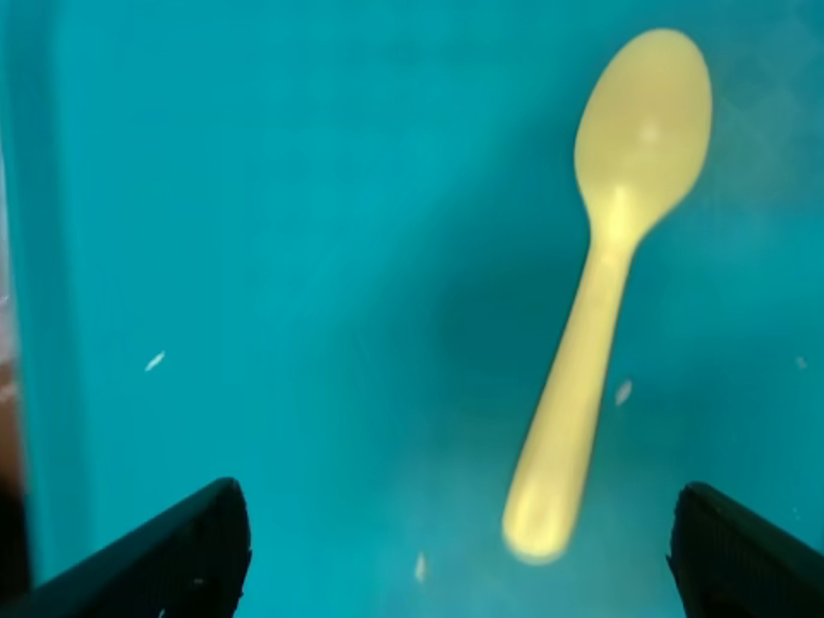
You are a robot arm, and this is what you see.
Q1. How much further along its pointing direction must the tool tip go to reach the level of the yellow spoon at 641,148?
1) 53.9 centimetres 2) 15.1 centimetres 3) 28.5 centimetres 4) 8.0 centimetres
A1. 4) 8.0 centimetres

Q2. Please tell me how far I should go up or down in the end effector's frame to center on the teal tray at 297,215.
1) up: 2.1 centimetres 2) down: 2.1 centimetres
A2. 1) up: 2.1 centimetres

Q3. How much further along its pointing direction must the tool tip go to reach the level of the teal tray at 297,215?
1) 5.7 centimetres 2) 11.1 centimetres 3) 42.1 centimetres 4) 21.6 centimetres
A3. 2) 11.1 centimetres

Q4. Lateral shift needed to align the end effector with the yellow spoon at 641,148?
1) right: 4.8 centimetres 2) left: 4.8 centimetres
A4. 1) right: 4.8 centimetres

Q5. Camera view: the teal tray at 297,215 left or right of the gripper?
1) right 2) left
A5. 2) left

